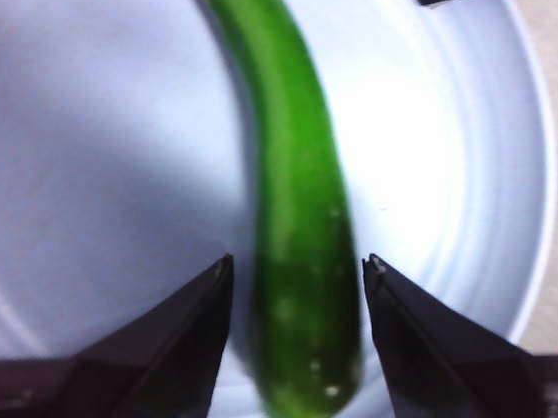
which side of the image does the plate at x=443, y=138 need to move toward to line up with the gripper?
Left.

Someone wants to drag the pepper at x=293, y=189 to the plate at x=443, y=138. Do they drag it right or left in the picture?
Right.

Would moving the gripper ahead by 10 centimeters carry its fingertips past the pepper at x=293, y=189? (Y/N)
Y.

